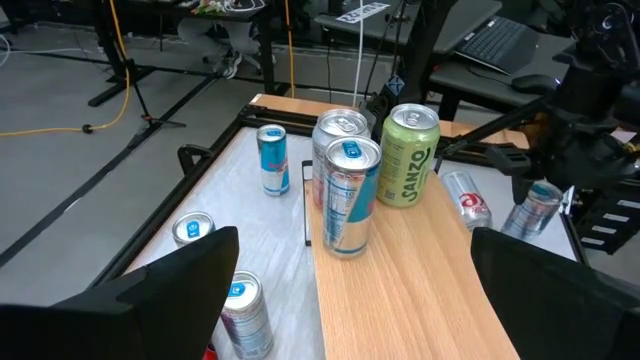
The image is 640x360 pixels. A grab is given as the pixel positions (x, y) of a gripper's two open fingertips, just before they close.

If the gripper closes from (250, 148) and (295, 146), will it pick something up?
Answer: Yes

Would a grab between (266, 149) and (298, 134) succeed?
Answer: No

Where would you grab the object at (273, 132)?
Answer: [[252, 149], [292, 145]]

